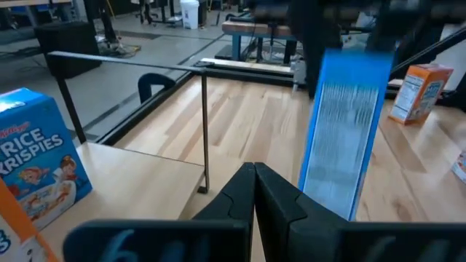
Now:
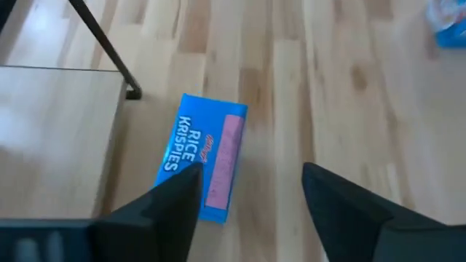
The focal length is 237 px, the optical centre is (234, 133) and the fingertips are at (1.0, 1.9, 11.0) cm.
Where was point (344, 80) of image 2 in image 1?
[387, 209]
